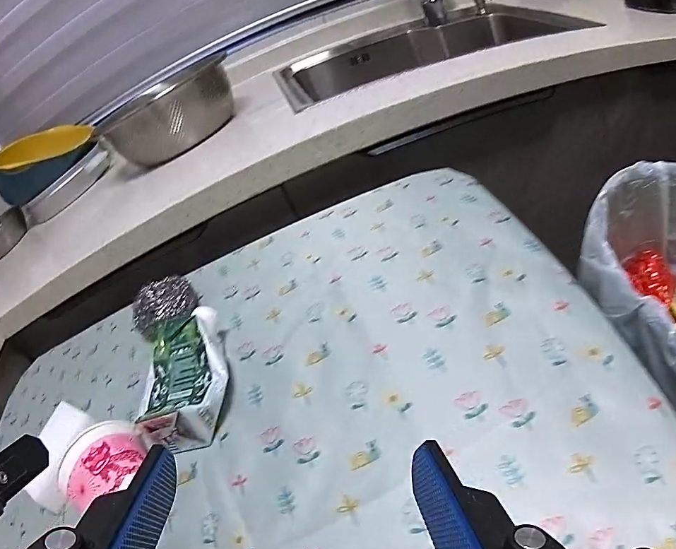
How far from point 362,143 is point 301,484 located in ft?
1.303

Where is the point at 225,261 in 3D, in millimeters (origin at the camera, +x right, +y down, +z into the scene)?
(-127, -17, 490)

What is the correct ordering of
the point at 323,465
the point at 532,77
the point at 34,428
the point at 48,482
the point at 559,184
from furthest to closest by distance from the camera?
the point at 559,184 > the point at 532,77 > the point at 34,428 > the point at 48,482 > the point at 323,465

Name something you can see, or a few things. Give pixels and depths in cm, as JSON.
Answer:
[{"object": "cup", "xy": [100, 462], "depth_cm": 26.2}]

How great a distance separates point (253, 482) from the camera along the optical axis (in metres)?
0.261

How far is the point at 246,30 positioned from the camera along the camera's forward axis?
3.025ft

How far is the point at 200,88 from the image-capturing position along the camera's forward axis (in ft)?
2.059

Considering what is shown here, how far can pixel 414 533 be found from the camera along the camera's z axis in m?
0.203

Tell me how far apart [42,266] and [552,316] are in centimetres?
69.5

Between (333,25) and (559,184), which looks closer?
(559,184)

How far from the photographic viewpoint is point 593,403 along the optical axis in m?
0.220

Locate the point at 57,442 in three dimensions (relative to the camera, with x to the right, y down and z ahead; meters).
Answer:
(-0.257, 0.147, 0.320)

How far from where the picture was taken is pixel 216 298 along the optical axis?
44.1 centimetres

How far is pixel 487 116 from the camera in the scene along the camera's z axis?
534mm

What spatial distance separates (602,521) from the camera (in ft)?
0.551

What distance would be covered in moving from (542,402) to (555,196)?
1.631 feet

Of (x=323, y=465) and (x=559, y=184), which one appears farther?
(x=559, y=184)

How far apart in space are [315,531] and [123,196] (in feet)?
1.996
